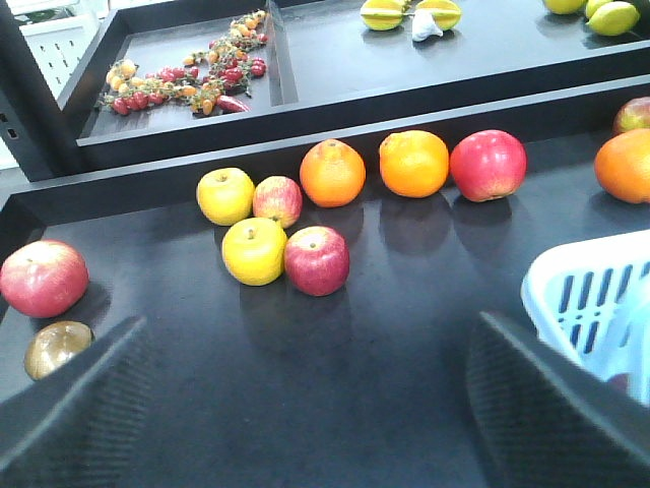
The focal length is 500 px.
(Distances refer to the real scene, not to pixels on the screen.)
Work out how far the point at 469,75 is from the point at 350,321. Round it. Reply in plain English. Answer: About 47 cm.
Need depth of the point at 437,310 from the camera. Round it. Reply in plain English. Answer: Close to 55 cm.
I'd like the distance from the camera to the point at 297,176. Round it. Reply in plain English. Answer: Estimated at 76 cm.
